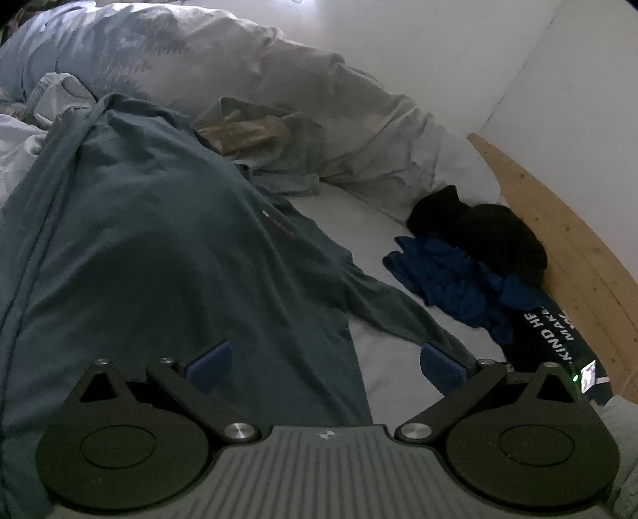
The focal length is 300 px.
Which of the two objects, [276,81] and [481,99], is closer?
[276,81]

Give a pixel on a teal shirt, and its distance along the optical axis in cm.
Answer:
(151, 247), 24.6 cm

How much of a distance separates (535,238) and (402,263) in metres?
0.587

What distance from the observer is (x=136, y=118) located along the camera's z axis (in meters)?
0.321

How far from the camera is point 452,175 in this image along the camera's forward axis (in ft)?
2.685

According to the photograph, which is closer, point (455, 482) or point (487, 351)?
point (455, 482)

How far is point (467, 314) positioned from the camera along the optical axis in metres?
0.612

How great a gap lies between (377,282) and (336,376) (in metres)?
0.189

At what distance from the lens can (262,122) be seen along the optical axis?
523 mm

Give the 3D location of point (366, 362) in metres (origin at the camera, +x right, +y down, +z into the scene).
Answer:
(0.046, 0.116, 0.375)

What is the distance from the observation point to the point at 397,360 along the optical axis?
0.412 metres

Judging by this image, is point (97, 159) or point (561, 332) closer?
point (97, 159)

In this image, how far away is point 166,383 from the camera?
7.6cm

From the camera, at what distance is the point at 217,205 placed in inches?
11.89

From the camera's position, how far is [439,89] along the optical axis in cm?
114.2

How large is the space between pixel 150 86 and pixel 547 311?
107.3 cm

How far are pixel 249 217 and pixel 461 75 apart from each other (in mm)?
1373

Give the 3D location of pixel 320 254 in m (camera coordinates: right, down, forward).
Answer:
(-0.014, -0.026, 0.414)
